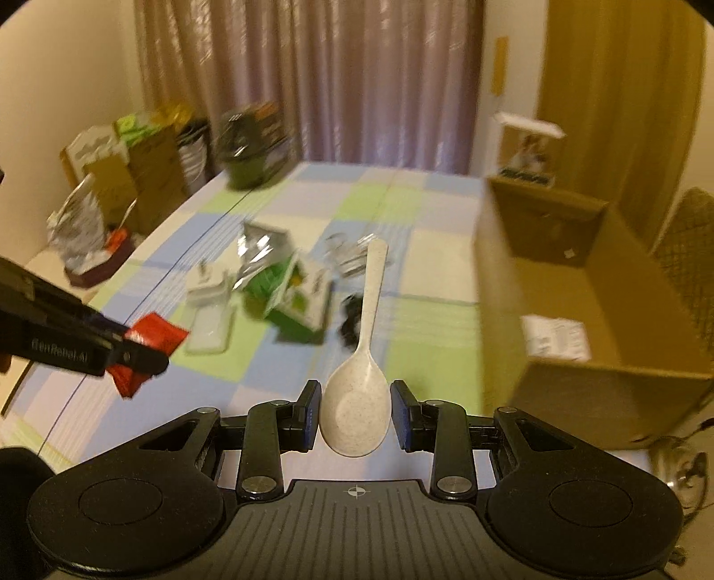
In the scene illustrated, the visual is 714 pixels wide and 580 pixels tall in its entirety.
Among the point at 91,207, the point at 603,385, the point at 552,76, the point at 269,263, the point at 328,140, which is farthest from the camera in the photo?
the point at 328,140

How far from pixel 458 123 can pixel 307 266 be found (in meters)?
1.366

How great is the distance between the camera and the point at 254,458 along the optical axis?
2.64 inches

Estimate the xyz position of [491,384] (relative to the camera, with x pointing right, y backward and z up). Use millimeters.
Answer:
(124, -283, -69)

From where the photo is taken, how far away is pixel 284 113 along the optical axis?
141.8 centimetres

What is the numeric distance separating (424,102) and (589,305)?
1.326 m

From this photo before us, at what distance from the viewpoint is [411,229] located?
55.7cm

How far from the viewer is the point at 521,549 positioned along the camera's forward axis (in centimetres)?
3.7

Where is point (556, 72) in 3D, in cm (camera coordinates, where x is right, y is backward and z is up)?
(45.2, -50.8, 53.2)

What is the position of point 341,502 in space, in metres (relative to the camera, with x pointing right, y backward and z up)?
(-0.003, -0.054, -0.035)

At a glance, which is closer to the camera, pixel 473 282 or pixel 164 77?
pixel 473 282

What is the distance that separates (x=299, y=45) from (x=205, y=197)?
3.570 ft

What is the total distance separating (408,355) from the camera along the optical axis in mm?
365

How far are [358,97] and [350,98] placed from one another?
0.035 m

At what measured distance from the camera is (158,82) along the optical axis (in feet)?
4.522

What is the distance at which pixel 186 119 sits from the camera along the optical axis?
1.342 metres

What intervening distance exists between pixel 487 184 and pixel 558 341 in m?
0.227

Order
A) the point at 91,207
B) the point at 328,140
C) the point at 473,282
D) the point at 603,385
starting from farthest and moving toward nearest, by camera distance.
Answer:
1. the point at 328,140
2. the point at 91,207
3. the point at 473,282
4. the point at 603,385

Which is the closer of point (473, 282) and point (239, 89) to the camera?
point (473, 282)

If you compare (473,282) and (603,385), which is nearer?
(603,385)

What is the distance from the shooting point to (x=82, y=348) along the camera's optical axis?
0.124 m

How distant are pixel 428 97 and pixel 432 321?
136.7cm

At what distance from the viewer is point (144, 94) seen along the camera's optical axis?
1.386 m
